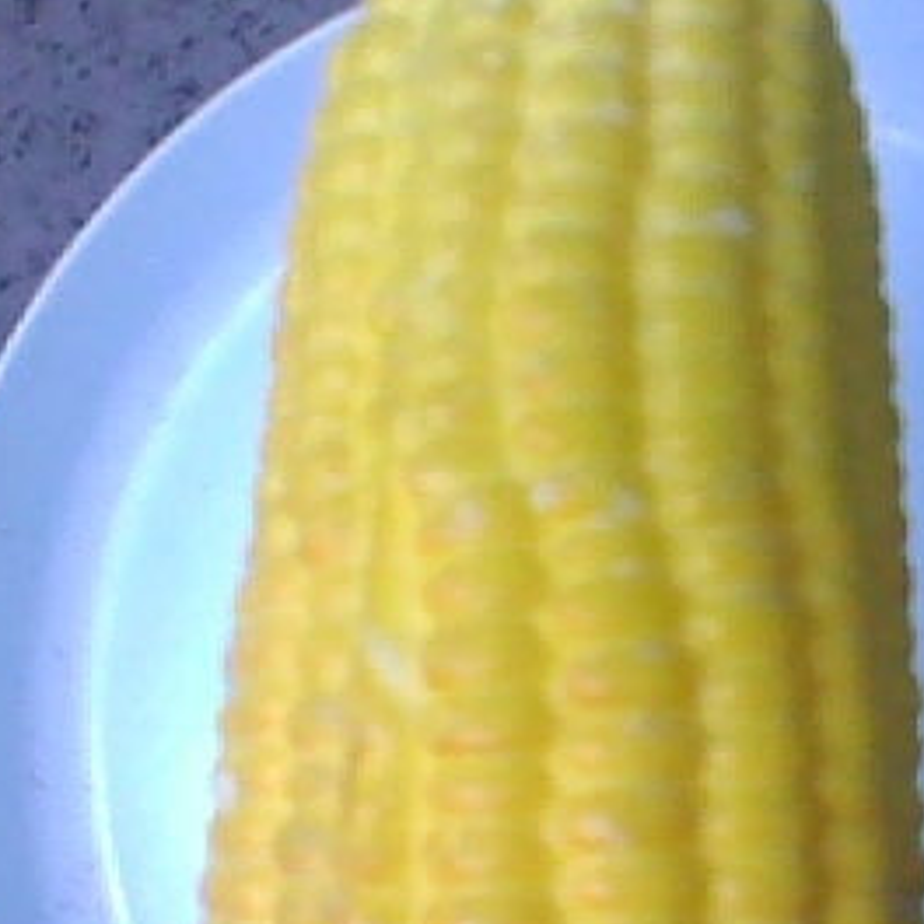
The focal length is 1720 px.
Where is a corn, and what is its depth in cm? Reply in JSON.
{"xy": [565, 883], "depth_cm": 9.1}
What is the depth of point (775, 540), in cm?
9.8
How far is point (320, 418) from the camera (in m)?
0.105
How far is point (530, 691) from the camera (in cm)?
9.4
